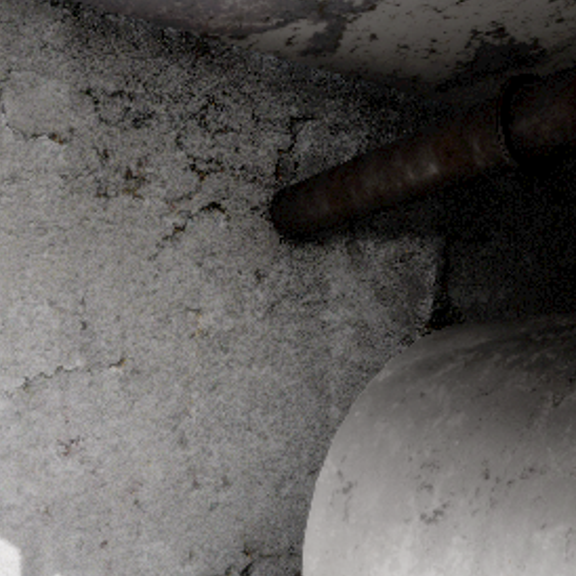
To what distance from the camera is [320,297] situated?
8029 mm

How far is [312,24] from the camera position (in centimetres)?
738

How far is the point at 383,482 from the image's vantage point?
154 inches

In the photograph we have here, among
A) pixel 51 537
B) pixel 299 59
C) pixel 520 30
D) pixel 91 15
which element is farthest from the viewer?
pixel 299 59

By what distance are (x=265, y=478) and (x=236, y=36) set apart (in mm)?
4761

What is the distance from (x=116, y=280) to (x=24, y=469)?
79.0 inches

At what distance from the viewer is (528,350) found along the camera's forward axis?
13.0ft

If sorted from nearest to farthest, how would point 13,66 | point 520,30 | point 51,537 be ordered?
point 51,537 < point 13,66 < point 520,30

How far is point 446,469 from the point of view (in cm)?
360

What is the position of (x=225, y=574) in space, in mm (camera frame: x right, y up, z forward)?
(-675, -3141, 6903)

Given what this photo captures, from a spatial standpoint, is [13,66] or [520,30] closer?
[13,66]

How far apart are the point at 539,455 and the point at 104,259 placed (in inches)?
185

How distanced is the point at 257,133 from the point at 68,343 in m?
3.17

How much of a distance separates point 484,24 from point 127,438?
5.60 meters

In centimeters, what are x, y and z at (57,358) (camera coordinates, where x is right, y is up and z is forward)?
(-217, -70, 626)

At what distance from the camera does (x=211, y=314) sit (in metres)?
7.21

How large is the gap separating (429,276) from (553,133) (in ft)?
14.1

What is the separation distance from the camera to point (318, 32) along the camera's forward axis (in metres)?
7.55

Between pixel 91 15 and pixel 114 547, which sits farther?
pixel 91 15

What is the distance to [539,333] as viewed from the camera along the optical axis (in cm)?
415

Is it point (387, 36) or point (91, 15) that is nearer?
point (91, 15)

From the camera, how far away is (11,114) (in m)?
6.35

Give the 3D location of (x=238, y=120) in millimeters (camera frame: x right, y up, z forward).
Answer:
(-546, 1743, 7689)
